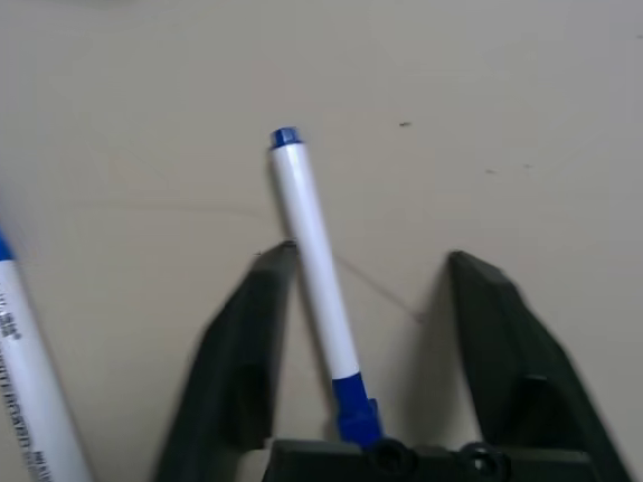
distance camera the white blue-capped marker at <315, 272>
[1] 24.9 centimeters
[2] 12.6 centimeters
2
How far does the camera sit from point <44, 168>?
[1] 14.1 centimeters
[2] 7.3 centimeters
1
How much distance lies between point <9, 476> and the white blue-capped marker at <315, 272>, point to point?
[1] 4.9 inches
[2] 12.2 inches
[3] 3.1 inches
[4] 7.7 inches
1
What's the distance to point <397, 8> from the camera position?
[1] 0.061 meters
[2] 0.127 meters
2
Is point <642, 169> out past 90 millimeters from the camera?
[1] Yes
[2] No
1
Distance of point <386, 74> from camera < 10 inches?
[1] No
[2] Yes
2
